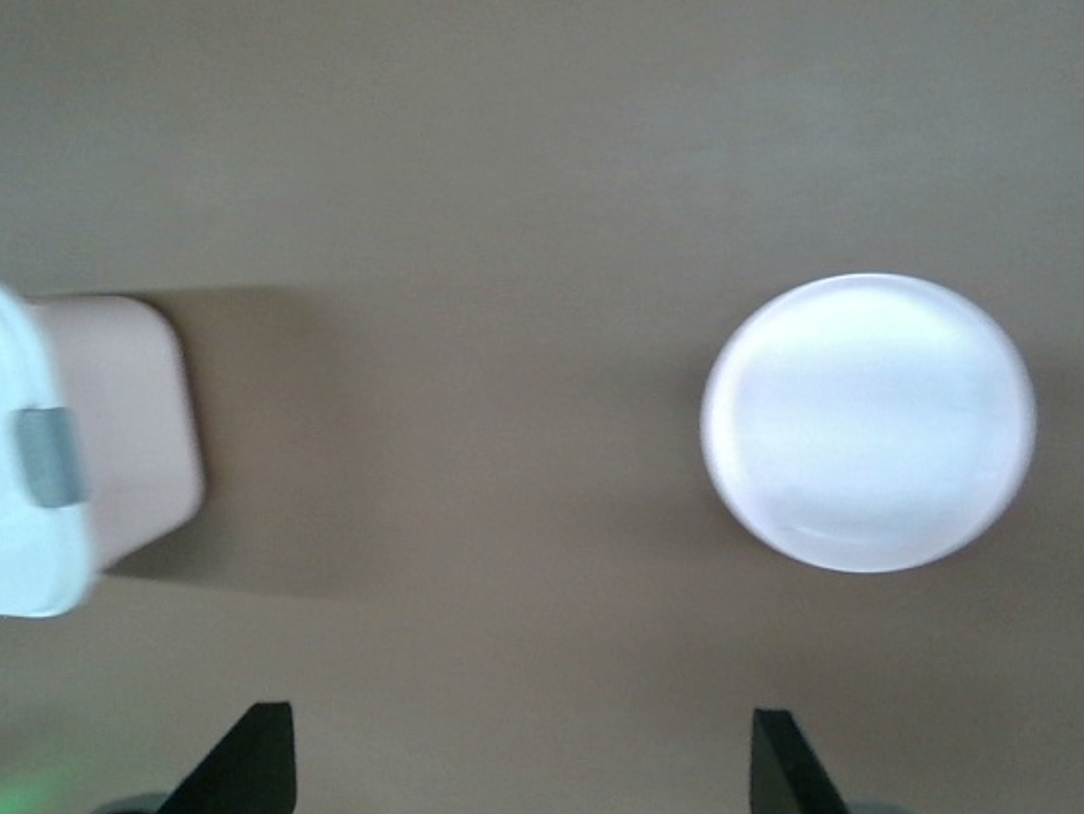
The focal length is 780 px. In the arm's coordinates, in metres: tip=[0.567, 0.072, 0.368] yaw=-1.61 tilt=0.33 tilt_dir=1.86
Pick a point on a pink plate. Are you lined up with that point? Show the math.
Pink plate: at (867, 422)
Going straight down, the gripper lands at: (732, 416)
Gap right in the image ≈ 0.082 m
Gap up in the image ≈ -0.001 m
Image right, in the arm's axes = (cos(yaw), sin(yaw)) = (cos(-1.61), sin(-1.61)) = (-0.039, -0.999)
Image up, in the arm's axes = (-sin(yaw), cos(yaw)) = (0.999, -0.039)
Move = gap right × image right + gap up × image up = 0.082 × (-0.039, -0.999) + (-0.001) × (0.999, -0.039) = (-0.004, -0.082) m
Goal = tip + move = (0.567, 0.072) + (-0.004, -0.082) = (0.563, -0.010) m
Distance to move = √((-0.004)² + (-0.082)²) = 0.082 m
Lined up (within 0.02 m)? 0.082 ≥ 0.02, so no
